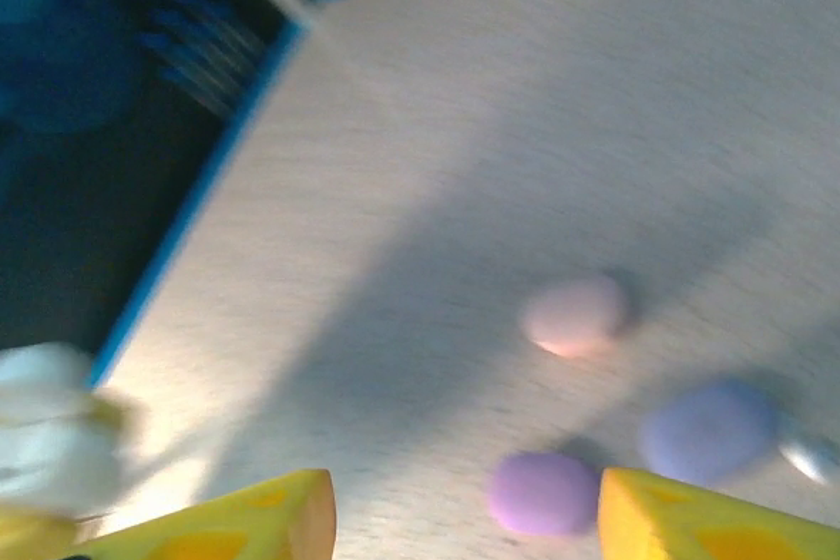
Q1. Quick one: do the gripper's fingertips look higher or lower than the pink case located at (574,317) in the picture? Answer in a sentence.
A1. The gripper's fingertips are lower in the picture.

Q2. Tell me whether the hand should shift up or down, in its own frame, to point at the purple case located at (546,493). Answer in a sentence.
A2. Shift down.

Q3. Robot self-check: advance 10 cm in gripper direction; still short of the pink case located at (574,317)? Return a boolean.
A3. True

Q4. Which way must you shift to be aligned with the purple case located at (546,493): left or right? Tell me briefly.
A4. Right!

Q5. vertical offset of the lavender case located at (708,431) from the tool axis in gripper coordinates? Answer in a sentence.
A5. The gripper should go 9.5 cm down.

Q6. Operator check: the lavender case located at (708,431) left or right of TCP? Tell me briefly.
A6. Right, as far as I can tell.

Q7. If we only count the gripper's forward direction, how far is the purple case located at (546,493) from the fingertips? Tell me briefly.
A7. 13.6 cm more.

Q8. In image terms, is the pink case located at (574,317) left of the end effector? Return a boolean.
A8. False

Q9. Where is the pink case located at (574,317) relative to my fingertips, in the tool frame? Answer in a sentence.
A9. It's 6.3 cm right, 8.0 cm down and 20.8 cm forward.

